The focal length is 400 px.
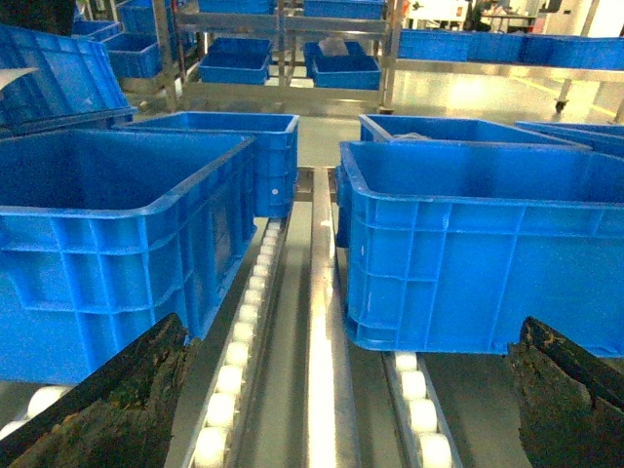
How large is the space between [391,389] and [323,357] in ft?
0.24

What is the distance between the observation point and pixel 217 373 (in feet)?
1.22

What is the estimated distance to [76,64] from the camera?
0.84 m

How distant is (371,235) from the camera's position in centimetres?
34.3

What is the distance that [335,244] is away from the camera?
0.60 metres

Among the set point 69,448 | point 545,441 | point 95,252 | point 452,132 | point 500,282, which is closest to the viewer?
point 69,448

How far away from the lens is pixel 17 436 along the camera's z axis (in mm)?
61

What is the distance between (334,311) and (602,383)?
35.5 centimetres

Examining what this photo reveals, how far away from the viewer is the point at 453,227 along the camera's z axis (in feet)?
1.09

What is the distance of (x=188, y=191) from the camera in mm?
319

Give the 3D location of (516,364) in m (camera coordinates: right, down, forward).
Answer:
(0.049, 0.031, 0.100)

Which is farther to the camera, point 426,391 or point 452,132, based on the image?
point 452,132

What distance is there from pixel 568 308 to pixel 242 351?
1.037ft

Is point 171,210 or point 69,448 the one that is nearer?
point 69,448

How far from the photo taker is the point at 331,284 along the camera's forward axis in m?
0.48

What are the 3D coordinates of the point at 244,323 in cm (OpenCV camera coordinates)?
(-8.7, 9.0, 44.3)

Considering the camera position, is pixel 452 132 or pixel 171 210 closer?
pixel 171 210

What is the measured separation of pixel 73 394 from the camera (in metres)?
0.07

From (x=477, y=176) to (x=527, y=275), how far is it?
341 mm

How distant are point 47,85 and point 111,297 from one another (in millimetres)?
704

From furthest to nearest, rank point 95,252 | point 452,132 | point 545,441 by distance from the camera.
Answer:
point 452,132 → point 95,252 → point 545,441

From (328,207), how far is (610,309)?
1.574 ft

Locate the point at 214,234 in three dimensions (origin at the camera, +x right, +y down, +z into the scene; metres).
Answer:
(-0.119, -0.010, 0.438)
